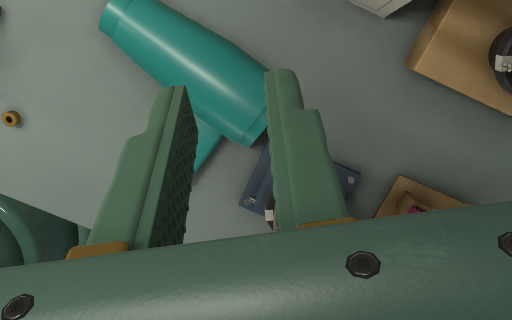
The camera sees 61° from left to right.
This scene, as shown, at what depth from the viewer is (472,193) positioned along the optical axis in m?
0.398

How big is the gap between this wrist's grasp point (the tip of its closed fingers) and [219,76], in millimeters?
196

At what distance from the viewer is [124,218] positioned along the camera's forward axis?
0.094 metres

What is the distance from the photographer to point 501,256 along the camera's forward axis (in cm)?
5.7

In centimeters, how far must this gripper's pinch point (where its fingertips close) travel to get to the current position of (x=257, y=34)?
22.5

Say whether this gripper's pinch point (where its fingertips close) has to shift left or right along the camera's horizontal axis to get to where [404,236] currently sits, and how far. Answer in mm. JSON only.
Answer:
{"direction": "right", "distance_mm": 31}

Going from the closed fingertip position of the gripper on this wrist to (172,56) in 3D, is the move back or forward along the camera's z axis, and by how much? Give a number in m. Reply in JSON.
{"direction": "forward", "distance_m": 0.188}

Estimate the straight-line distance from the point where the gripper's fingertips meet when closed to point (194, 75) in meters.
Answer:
0.198

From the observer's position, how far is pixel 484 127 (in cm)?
37.6

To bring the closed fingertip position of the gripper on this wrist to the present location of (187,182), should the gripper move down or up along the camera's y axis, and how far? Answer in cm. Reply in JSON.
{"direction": "down", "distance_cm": 2.7}

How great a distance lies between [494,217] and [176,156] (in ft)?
0.260

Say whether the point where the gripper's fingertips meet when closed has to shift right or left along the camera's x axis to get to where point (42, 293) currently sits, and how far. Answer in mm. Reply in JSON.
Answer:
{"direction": "left", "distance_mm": 23}

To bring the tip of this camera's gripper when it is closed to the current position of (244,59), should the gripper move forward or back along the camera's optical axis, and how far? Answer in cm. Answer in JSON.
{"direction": "forward", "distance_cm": 20.2}

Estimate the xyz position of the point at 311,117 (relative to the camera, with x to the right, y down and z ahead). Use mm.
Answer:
(15, -11, 115)

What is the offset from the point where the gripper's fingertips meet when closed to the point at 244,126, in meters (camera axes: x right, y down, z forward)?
(0.000, -0.007, 0.201)

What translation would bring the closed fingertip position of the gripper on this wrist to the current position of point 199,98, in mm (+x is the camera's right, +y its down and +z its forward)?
(-36, -30, 196)

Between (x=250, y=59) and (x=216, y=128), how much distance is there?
0.064 meters

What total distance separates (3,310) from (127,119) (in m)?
0.342

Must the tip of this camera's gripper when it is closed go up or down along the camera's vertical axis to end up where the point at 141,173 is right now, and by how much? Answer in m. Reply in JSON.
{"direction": "down", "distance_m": 0.023}

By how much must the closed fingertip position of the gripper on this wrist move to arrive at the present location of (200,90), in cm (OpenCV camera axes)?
(-3.5, -3.5, 19.2)
